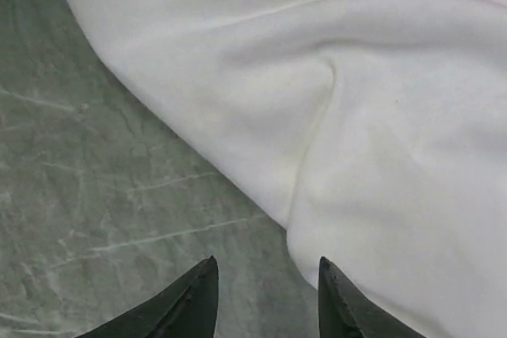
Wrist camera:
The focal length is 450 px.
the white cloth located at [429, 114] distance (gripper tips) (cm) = 9.2
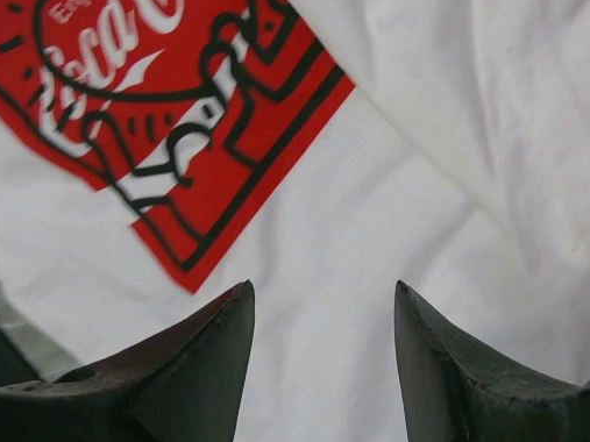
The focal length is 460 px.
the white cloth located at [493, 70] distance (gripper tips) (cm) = 16.3
